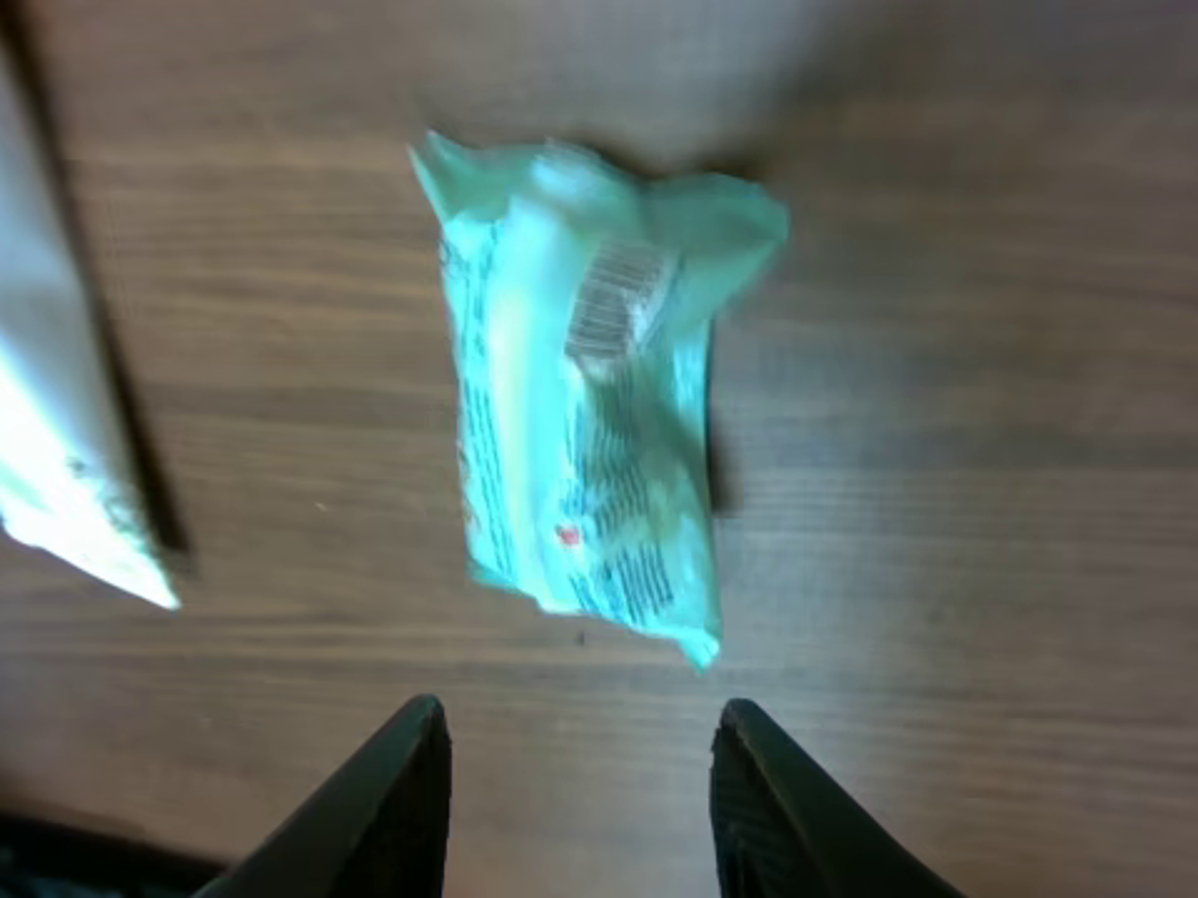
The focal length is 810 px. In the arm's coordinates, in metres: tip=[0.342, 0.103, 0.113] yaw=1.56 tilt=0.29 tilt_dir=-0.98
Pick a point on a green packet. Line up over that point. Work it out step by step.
Green packet: pixel (597, 260)
Going straight down, the gripper lands at: (694, 341)
Gap right in the image ~ -0.020 m
Gap up in the image ~ 0.020 m
Image right, in the arm's axes = (cos(yaw), sin(yaw)) = (cos(1.56), sin(1.56)) = (0.011, 1.000)
Image up, in the arm's axes = (-sin(yaw), cos(yaw)) = (-1.000, 0.011)
Move = gap right * image right + gap up * image up = -0.020 * (0.011, 1.000) + 0.020 * (-1.000, 0.011) = (-0.020, -0.020) m
Target = tip + move = (0.342, 0.103) + (-0.020, -0.020) = (0.322, 0.083) m
Length of the move = sqrt((-0.020)**2 + (-0.020)**2) = 0.028 m
Already lined up (within 0.02 m)? 0.028 >= 0.02, so no
